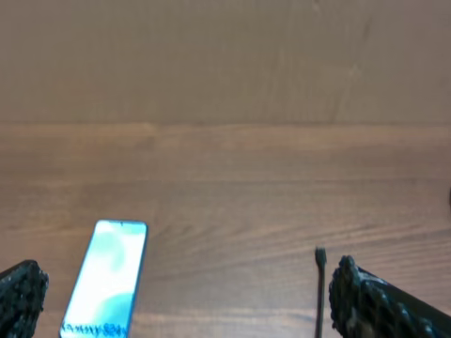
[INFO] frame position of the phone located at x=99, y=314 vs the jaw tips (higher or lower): lower
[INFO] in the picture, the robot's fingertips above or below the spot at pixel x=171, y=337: above
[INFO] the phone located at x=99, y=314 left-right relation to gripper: left
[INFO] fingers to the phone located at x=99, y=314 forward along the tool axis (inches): 6.5
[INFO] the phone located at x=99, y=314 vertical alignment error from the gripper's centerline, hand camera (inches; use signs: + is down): 8.9
